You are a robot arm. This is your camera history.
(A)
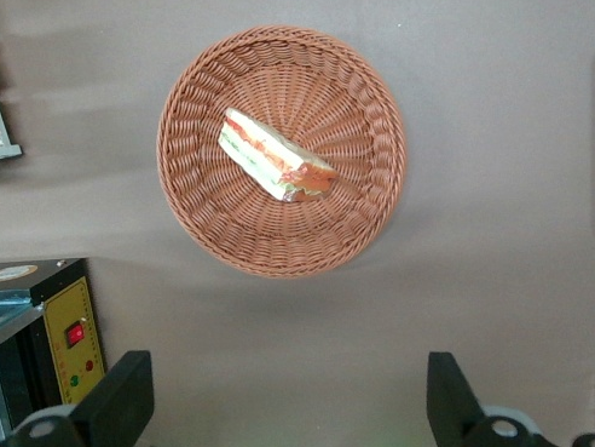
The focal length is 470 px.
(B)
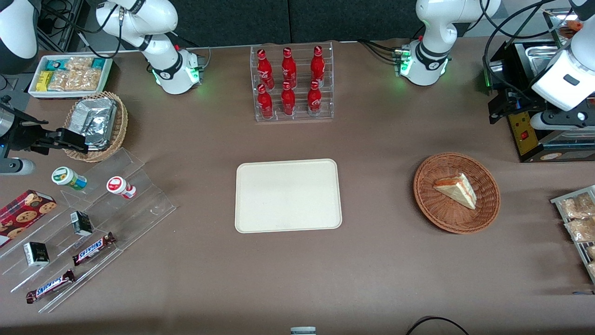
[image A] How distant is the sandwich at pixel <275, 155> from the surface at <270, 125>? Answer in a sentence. As the crow flies, the surface at <270, 125> to the sandwich at pixel <275, 155> is 9.7 cm.
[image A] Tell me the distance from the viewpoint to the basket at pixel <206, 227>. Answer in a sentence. The camera is separated from the basket at pixel <206, 227> by 59.2 cm.
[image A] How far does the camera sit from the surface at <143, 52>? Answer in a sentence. The distance between the lens and the surface at <143, 52> is 59.0 cm.
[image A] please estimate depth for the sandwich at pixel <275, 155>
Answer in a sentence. The depth of the sandwich at pixel <275, 155> is 49.5 cm.
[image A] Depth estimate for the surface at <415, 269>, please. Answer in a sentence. From the lens, the surface at <415, 269> is about 61.9 cm away.
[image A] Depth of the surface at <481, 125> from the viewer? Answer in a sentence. Seen from the camera, the surface at <481, 125> lies at a depth of 56.8 cm.
